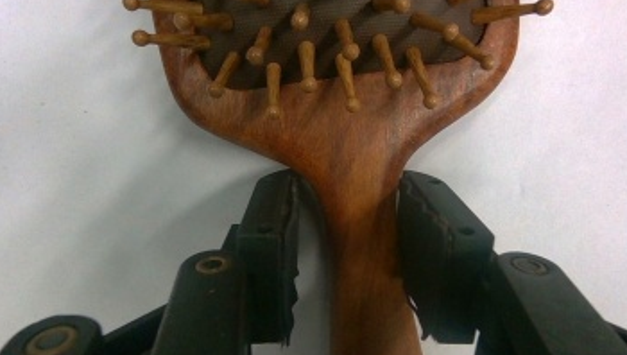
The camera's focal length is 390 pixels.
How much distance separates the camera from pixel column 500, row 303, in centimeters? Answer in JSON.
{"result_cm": 6.0}
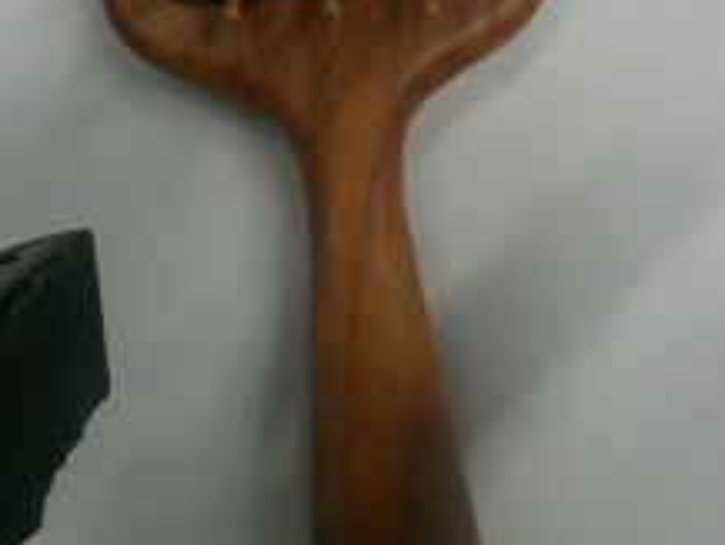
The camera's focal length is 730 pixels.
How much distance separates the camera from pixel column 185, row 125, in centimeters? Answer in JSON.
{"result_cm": 14.1}
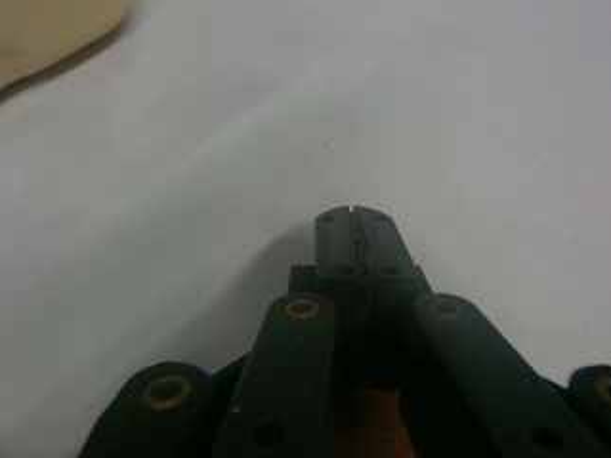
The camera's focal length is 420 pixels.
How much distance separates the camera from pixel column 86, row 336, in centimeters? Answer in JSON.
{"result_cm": 10.3}
